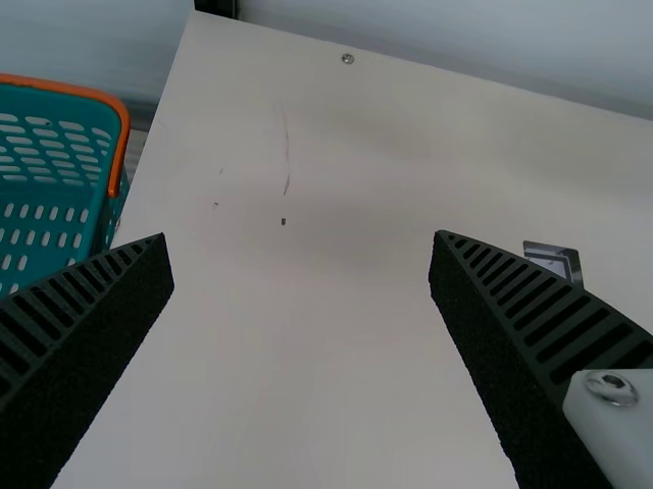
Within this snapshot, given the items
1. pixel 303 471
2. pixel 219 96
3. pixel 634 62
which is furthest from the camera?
pixel 634 62

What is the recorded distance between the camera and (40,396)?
0.069 m

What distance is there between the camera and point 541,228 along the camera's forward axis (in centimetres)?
39.7

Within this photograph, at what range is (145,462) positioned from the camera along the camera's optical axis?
0.257 metres

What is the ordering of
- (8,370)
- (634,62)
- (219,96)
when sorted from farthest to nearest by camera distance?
1. (634,62)
2. (219,96)
3. (8,370)

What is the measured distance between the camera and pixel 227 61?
0.389 m

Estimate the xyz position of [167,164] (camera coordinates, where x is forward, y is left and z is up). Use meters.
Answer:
(0.336, 0.135, 0.063)

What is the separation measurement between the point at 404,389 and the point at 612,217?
1.003 ft

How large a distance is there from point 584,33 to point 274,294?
453mm

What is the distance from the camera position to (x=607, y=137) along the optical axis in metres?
0.467

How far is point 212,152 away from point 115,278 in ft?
0.890

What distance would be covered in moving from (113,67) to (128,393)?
0.469 m

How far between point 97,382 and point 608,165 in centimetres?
53.4

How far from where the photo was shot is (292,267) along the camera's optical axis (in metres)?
0.327

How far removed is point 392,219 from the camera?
0.363 m

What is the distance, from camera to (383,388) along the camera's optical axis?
30.7 centimetres

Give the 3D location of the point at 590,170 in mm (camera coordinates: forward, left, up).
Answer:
(441, -295, 76)

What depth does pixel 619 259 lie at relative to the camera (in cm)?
40.5

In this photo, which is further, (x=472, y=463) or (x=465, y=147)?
(x=465, y=147)

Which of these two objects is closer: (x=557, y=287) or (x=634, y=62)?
(x=557, y=287)

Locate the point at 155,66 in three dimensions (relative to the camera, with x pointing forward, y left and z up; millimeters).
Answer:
(541, 234, 235)

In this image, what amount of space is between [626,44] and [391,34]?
27.3 centimetres

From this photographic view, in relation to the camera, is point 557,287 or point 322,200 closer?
point 557,287
